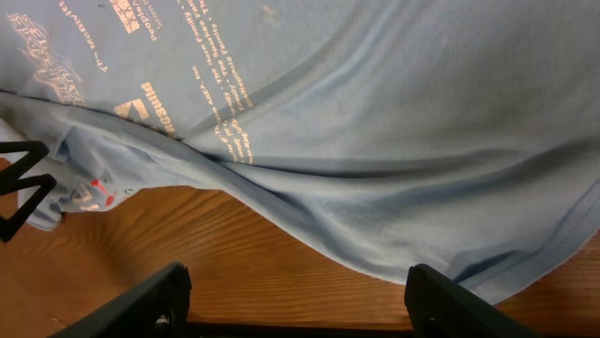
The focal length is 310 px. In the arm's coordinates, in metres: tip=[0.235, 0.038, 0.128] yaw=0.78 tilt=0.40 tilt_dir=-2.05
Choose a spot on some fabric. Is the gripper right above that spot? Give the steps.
Fabric: at (388, 118)
Where the gripper would land: (375, 119)
Error right in the picture ≈ 0.008 m
Error up in the picture ≈ 0.003 m
Picture right, in the arm's axes = (cos(yaw), sin(yaw)) = (cos(0.78), sin(0.78)) = (0.711, 0.703)
Picture up, in the arm's axes = (-sin(yaw), cos(yaw)) = (-0.703, 0.711)
Move = error right × picture right + error up × picture up = 0.008 × (0.711, 0.703) + 0.003 × (-0.703, 0.711) = (0.004, 0.008) m
New position = tip + move = (0.235, 0.038) + (0.004, 0.008) = (0.239, 0.046) m
Length of the move = √(0.004² + 0.008²) = 0.009 m
Lined up (within 0.02 m)? 0.009 < 0.02, so yes
